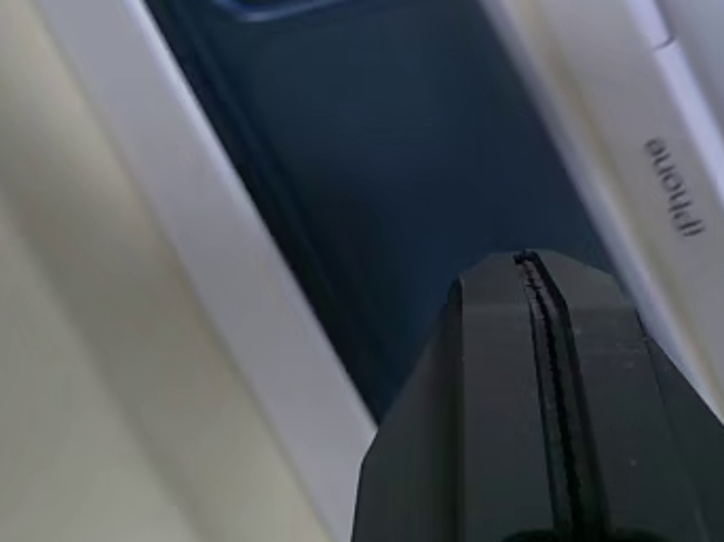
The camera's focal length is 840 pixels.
Operator: Judge whether the white box near (89, 53) lies more than 30 cm away from the camera. Yes or no?
Robot: no
Operator: What's the distance to the surface at (378, 64) from the camera position? Round it.
Robot: approximately 14 cm
Operator: Distance of the lid near (701, 203) from camera < 10 cm? Yes or no?
Robot: no
Operator: I'd like the distance from the camera to the phone near (345, 53). Round it.
Robot: approximately 13 cm
